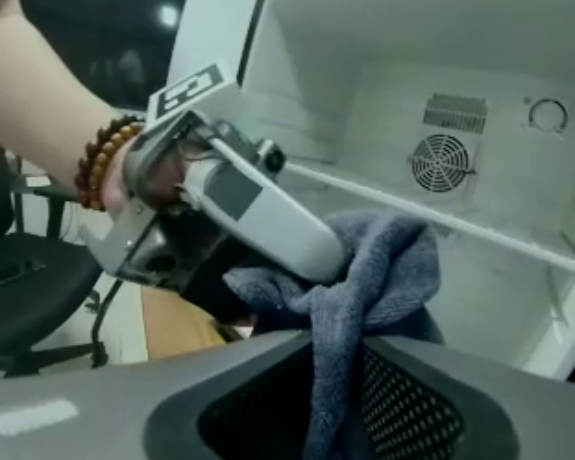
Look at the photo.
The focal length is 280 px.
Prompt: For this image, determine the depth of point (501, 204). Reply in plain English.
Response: Point (501, 204) has a depth from the camera of 28.2 cm.

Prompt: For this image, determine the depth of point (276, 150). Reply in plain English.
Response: Point (276, 150) has a depth from the camera of 20.4 cm.

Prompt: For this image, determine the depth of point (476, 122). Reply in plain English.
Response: Point (476, 122) has a depth from the camera of 29.3 cm.

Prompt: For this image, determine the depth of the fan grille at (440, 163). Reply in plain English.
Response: The fan grille at (440, 163) has a depth from the camera of 32.8 cm.

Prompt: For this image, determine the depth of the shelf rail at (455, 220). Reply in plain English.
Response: The shelf rail at (455, 220) has a depth from the camera of 18.7 cm.

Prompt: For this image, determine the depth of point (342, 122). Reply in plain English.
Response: Point (342, 122) has a depth from the camera of 43.4 cm.

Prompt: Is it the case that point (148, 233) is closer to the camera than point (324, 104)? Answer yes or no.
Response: yes

